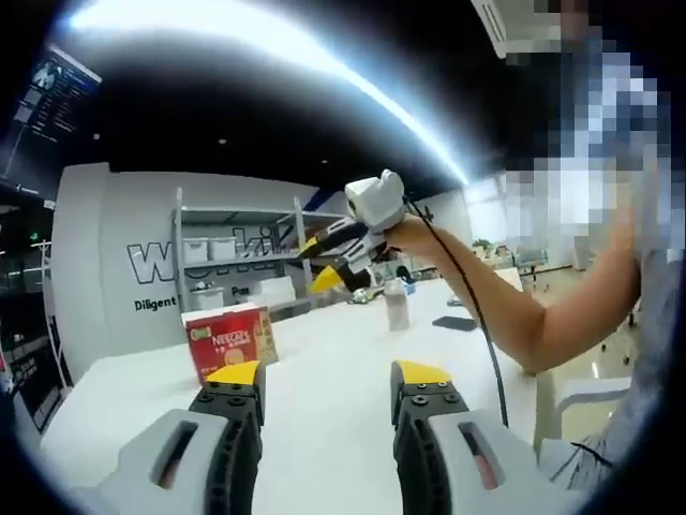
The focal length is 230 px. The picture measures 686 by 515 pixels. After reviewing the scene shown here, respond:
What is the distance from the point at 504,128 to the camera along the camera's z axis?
7.959 feet

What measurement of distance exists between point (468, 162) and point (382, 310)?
427.2 cm

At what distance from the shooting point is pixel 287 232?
3.43m

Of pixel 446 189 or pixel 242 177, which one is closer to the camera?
pixel 242 177

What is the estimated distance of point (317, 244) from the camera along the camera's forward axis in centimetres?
37.6

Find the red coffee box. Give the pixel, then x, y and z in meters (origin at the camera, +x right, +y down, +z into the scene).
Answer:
(227, 340), at (-0.274, 0.202, 0.504)

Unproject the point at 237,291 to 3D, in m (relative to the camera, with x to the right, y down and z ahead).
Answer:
(-1.266, 0.390, 2.711)

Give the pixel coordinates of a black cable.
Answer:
(488, 339)

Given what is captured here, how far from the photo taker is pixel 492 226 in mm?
4310

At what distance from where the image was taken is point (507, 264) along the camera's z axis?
2.75 m

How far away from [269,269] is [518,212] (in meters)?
5.24

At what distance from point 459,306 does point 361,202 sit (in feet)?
2.50

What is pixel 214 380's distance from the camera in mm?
74

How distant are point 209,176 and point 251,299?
1824 mm

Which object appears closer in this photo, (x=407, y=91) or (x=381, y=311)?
(x=381, y=311)

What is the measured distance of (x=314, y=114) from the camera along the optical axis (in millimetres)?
2131

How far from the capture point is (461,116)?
7.427ft

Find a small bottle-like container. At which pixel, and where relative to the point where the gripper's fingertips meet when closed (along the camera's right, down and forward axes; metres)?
(398, 308), offset (0.209, 0.107, 0.599)

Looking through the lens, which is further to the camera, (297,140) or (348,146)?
(348,146)

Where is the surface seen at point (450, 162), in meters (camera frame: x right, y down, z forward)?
(2.223, -1.902, 3.693)

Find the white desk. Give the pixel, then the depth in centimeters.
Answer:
[322, 343], 72.6 centimeters
